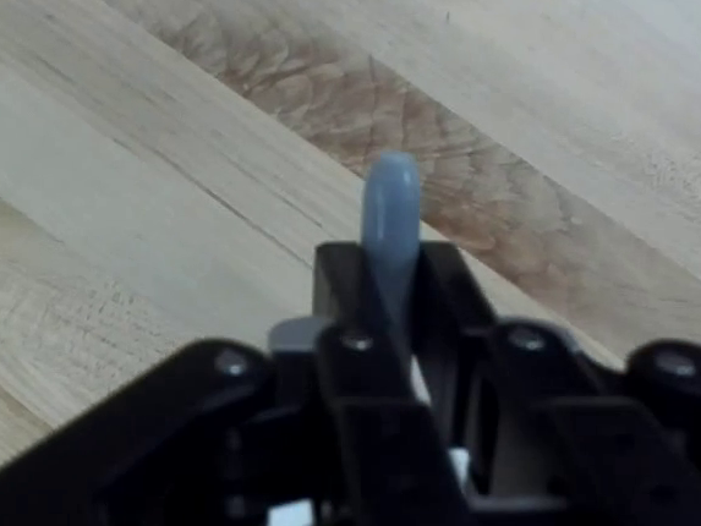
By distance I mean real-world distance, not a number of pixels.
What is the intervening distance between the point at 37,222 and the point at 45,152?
0.027 meters

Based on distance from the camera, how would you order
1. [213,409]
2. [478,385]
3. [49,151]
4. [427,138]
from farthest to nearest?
[427,138], [49,151], [478,385], [213,409]

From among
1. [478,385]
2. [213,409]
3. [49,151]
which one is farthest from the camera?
[49,151]

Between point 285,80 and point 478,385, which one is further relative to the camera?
point 285,80

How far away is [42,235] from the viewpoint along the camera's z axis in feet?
1.067

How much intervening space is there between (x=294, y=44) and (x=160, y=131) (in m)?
0.062

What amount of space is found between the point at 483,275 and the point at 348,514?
0.268 m

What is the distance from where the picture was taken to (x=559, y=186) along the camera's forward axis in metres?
0.359

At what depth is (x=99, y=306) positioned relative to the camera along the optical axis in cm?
32.7

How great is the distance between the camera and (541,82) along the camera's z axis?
14.19 inches

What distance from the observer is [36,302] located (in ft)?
1.061

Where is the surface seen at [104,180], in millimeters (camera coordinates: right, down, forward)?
(-93, -31, 331)

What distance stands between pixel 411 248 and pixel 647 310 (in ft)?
0.708

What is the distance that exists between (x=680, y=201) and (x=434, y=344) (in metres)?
0.240

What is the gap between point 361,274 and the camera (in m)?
0.154

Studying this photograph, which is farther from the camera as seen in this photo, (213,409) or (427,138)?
(427,138)

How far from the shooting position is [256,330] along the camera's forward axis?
0.336 meters

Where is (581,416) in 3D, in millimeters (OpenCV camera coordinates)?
(26, 17, 108)

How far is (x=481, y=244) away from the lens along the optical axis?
0.352 metres

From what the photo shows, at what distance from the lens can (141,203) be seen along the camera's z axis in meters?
0.332

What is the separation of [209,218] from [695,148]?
191 mm

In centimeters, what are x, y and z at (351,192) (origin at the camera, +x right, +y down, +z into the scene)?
(0.0, -2.7, 34.6)
